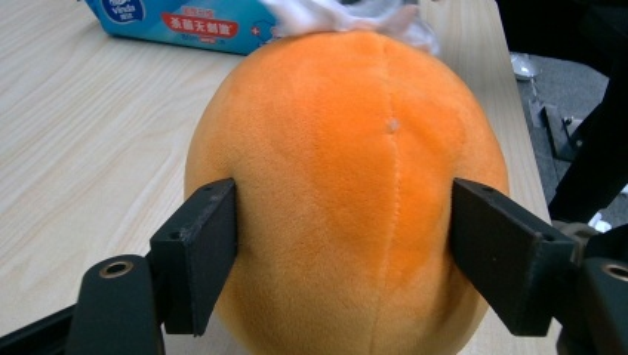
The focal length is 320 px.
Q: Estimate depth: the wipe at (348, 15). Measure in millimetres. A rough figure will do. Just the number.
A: 104
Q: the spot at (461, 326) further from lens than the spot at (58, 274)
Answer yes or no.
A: No.
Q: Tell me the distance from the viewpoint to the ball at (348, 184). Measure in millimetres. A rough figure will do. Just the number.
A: 78
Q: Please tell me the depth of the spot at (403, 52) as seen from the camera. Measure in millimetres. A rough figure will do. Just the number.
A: 95
